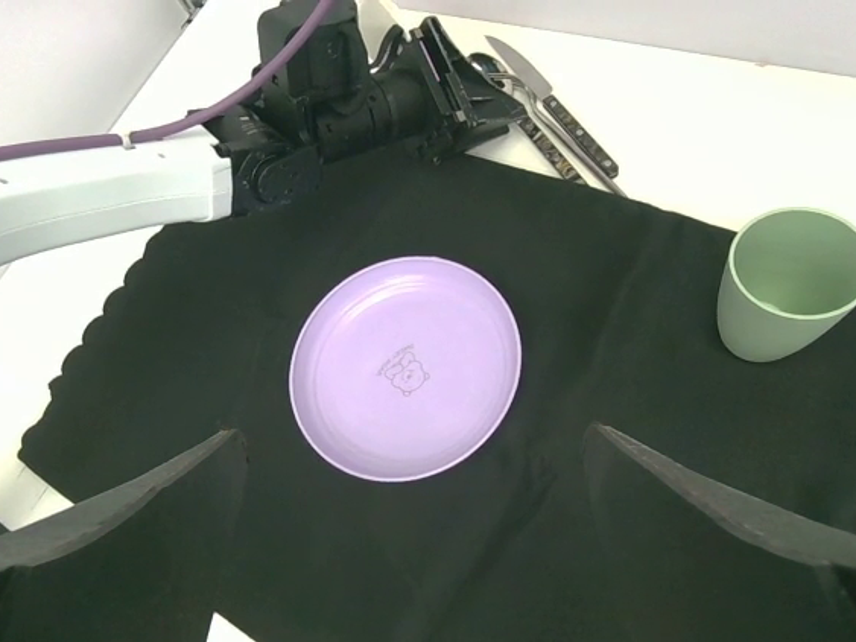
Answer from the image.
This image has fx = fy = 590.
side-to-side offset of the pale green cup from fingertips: Right 10.5 inches
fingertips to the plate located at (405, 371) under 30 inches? Yes
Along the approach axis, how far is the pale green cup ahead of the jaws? Around 9.2 inches
